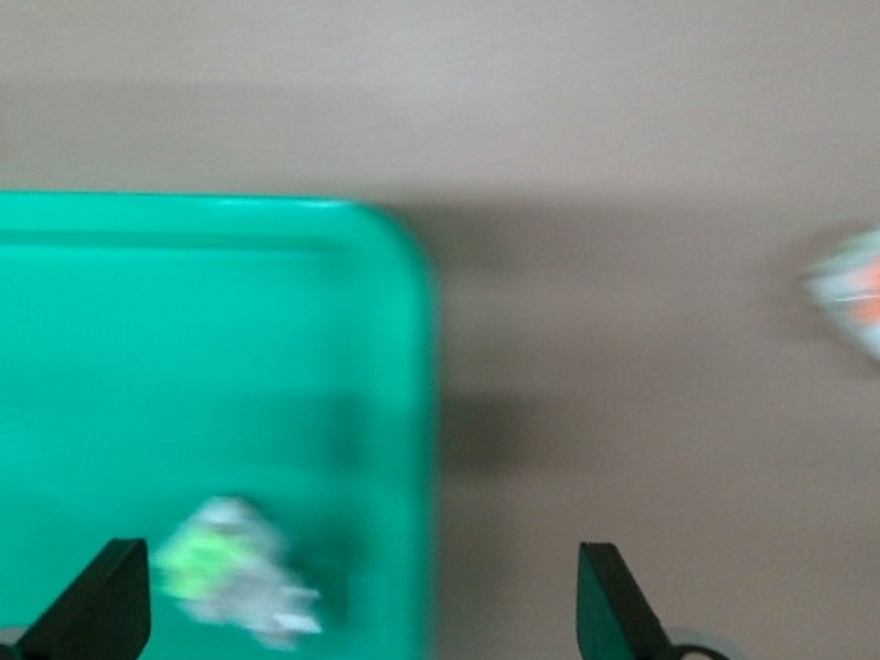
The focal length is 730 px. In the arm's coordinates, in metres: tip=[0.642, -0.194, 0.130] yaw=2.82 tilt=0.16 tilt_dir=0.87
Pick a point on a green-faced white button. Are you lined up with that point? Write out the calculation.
Green-faced white button: pixel (235, 563)
Where the gripper would land: (402, 372)
Gap right in the image ≈ -0.076 m
Gap up in the image ≈ -0.089 m
Image right, in the arm's axes = (cos(yaw), sin(yaw)) = (cos(2.82), sin(2.82)) = (-0.949, 0.316)
Image up, in the arm's axes = (-sin(yaw), cos(yaw)) = (-0.316, -0.949)
Move = gap right × image right + gap up × image up = -0.076 × (-0.949, 0.316) + (-0.089) × (-0.316, -0.949) = (0.100, 0.060) m
New position = tip + move = (0.642, -0.194) + (0.100, 0.060) = (0.742, -0.134) m
Distance to move = √(0.100² + 0.060²) = 0.117 m
Lined up (within 0.02 m)? 0.117 ≥ 0.02, so no
